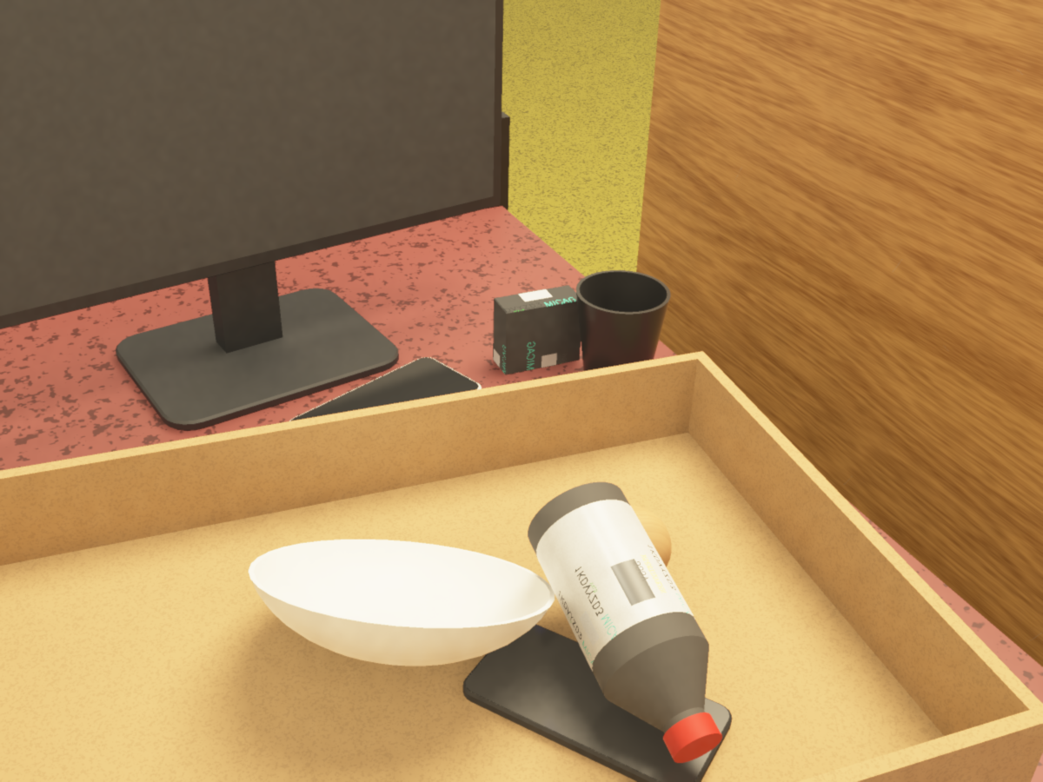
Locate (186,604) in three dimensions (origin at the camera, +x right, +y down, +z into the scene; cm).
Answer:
(-22.4, 14.3, 74.5)

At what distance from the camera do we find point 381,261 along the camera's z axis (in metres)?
1.195

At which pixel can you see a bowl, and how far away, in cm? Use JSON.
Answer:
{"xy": [400, 598], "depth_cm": 75.2}

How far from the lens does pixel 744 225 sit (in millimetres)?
1251

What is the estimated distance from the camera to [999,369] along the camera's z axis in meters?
0.965

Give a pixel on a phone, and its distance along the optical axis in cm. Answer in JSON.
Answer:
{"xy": [577, 709], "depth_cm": 66.7}

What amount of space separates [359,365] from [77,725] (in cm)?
42.1

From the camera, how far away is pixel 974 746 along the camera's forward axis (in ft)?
1.881

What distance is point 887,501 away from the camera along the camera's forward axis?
1.136 m

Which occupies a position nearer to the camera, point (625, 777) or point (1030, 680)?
point (625, 777)

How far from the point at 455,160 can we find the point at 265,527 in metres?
0.409

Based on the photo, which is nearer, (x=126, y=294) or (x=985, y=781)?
(x=985, y=781)

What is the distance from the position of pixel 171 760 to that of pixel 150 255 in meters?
0.435

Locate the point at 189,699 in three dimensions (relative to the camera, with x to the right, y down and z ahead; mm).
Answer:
(-202, 187, 677)

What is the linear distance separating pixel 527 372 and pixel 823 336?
35.2 centimetres

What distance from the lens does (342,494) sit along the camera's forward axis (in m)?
0.842

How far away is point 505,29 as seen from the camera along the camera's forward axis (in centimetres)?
500.0

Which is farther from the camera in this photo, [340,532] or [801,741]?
[340,532]

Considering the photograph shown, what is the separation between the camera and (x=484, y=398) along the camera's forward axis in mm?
840
